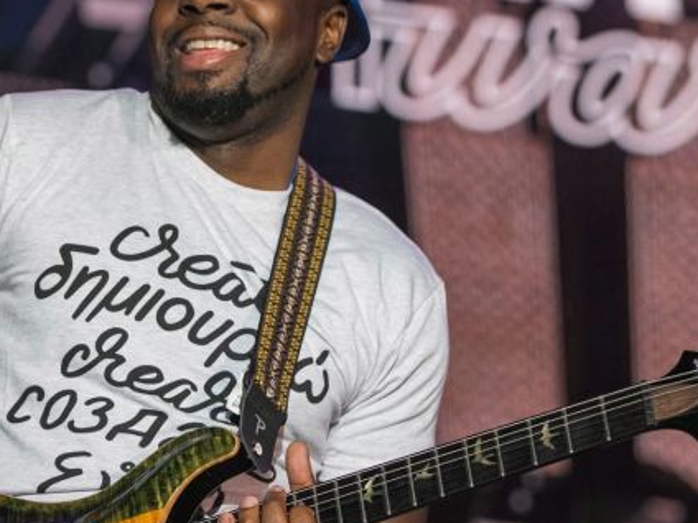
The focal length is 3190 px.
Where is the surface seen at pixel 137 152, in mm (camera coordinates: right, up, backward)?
(-387, 200, -5832)

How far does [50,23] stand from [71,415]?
16.8 feet

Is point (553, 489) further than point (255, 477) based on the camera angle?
Yes

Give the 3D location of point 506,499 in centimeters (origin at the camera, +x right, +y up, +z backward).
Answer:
(51, -77, -1027)

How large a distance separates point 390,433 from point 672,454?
4.68 m

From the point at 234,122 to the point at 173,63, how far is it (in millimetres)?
159

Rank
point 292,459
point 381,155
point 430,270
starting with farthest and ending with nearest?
1. point 381,155
2. point 430,270
3. point 292,459

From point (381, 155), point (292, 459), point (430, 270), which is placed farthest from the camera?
point (381, 155)

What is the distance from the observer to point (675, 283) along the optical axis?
1039 centimetres

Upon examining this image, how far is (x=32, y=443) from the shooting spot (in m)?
5.32

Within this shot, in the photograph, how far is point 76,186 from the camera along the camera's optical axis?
565cm

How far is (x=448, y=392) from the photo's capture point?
1035 centimetres

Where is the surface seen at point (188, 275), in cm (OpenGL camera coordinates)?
(-28, -2, -557)

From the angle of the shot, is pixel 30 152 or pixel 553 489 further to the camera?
pixel 553 489

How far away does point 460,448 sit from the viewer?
4975 millimetres

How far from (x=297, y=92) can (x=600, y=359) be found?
4.48 metres

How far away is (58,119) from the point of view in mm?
5783

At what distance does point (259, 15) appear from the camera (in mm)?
5828

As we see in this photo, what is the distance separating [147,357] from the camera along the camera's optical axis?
5433mm

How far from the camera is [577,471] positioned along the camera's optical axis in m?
10.3

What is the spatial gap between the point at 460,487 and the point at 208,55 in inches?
46.2

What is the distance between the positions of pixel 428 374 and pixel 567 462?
4313 mm

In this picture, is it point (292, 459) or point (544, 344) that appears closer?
point (292, 459)
